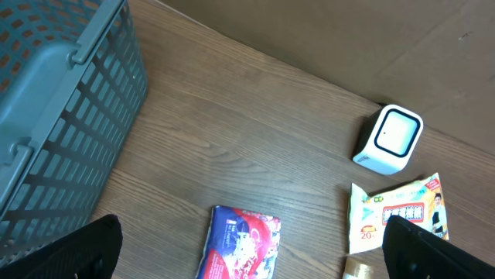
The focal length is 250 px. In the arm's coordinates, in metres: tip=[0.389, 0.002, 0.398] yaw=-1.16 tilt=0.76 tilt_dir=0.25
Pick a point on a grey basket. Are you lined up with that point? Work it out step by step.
Grey basket: at (74, 81)
Spot straight below the gripper: (215, 219)
Gap right in the image ≈ -0.154 m
Gap up in the image ≈ 0.132 m
Image right, in the arm's axes = (cos(yaw), sin(yaw)) = (cos(-1.16), sin(-1.16)) = (0.399, -0.917)
Image up, in the arm's axes = (-sin(yaw), cos(yaw)) = (0.917, 0.399)
Move = gap right × image right + gap up × image up = -0.154 × (0.399, -0.917) + 0.132 × (0.917, 0.399) = (0.060, 0.194) m
Target = tip + move = (0.389, 0.002) + (0.060, 0.194) = (0.449, 0.196) m
Length of the move = √(0.060² + 0.194²) = 0.203 m
Lined up (within 0.02 m)? 0.203 ≥ 0.02, so no
